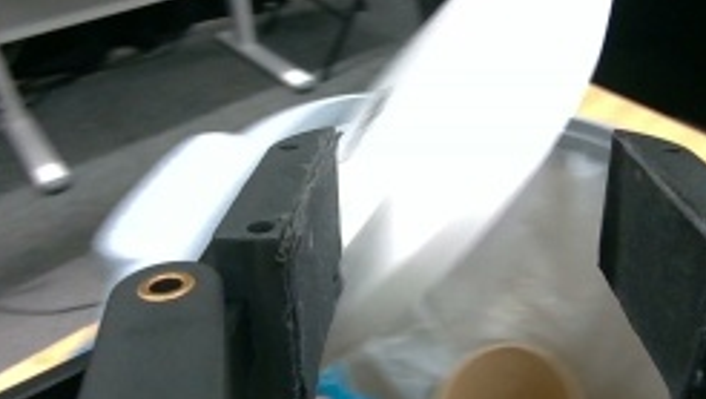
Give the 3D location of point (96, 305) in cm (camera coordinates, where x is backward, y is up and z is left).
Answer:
(-141.7, -22.9, 54.6)

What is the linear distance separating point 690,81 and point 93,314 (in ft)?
4.137

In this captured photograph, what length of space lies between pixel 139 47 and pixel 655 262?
247.5cm

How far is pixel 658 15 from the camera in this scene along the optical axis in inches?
38.56

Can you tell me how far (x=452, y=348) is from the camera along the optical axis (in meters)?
0.319

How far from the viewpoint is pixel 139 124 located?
197.9cm

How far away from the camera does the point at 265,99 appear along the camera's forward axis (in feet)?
6.875

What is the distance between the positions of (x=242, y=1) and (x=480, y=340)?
214.2 centimetres

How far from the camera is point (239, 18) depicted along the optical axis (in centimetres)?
229.9

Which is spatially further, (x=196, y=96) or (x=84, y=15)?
(x=196, y=96)

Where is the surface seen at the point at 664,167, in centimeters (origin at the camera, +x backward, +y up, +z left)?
(-8.8, 0.5, -4.6)

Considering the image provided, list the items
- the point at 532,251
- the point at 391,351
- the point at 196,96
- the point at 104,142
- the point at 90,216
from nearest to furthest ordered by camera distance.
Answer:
the point at 532,251, the point at 391,351, the point at 90,216, the point at 104,142, the point at 196,96

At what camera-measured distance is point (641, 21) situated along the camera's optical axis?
1.013 metres

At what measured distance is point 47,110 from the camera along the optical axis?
6.726 feet

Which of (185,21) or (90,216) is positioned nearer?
(90,216)

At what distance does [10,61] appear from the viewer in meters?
2.068

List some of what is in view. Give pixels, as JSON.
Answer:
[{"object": "blurred lid", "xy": [497, 70]}]

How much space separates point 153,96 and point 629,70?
155.8 cm
